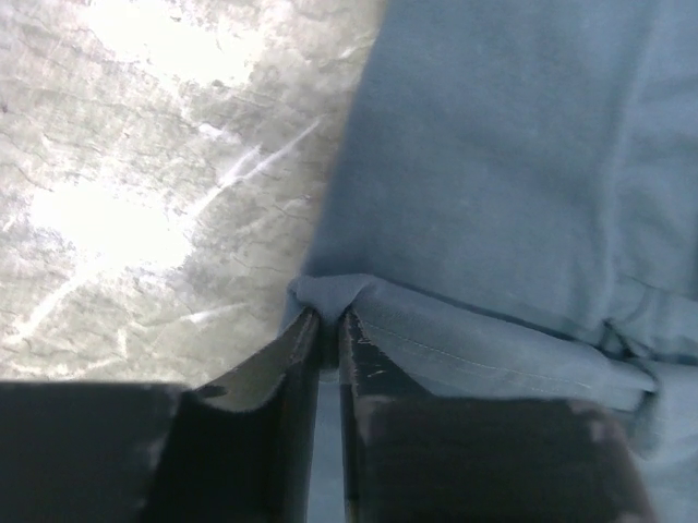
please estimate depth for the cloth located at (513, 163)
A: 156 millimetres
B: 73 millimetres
A
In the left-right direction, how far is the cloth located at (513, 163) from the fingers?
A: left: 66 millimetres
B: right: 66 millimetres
B
